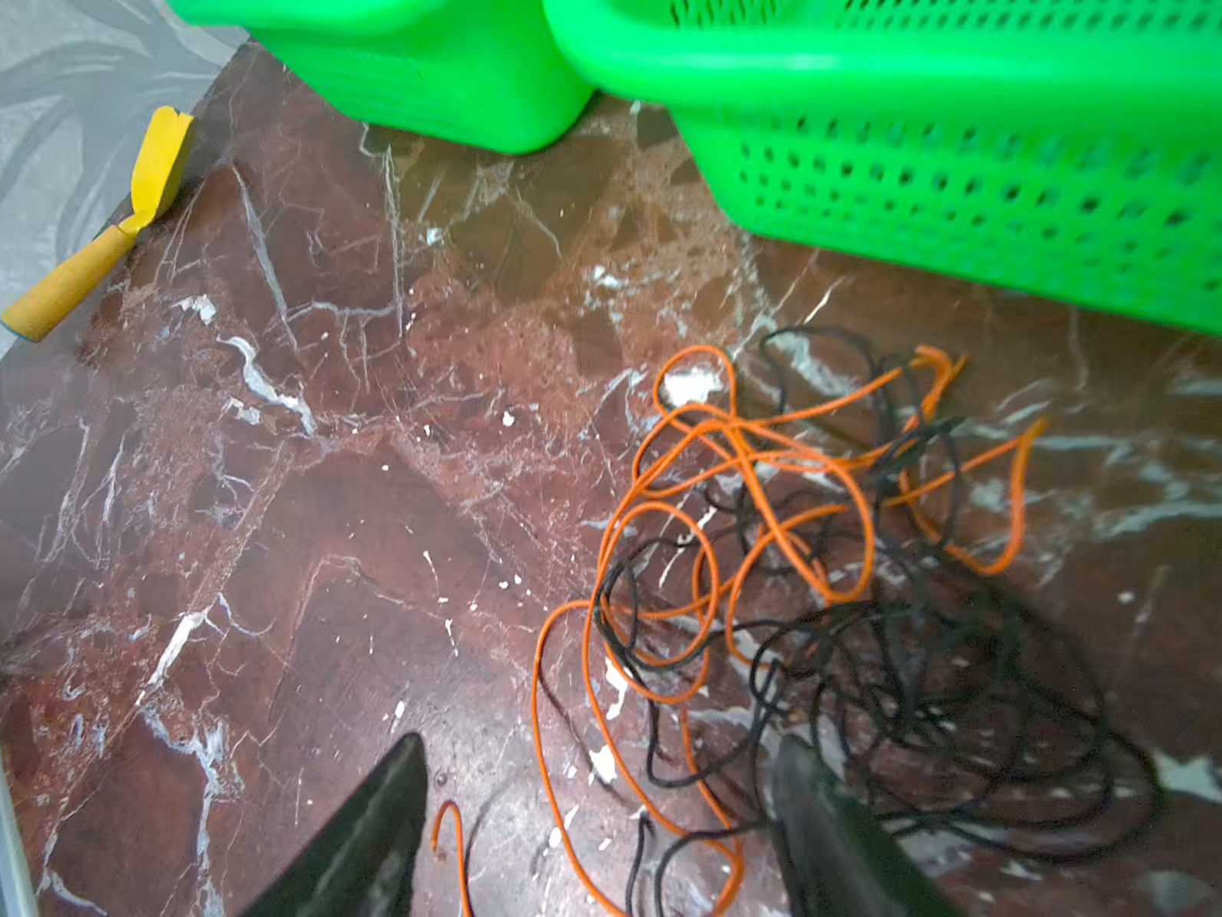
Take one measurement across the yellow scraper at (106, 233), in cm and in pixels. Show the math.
Real size ≈ 19.5 cm
Opposite edges: (27, 338), (193, 119)
Size in pixels = √((193 − 27)² + (338 − 119)²) = 275 px
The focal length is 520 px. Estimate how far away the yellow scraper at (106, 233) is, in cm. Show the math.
Depth = focal length × real size ÷ size in pixels = 520 × 19.5 ÷ 275 = 36.9 cm
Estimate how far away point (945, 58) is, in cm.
8.7
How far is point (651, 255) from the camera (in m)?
0.221
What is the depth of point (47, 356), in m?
0.409
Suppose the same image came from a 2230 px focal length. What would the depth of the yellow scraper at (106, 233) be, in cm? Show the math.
Depth = focal length × real size ÷ size in pixels = 2230 × 19.5 ÷ 275 = 158.1 cm
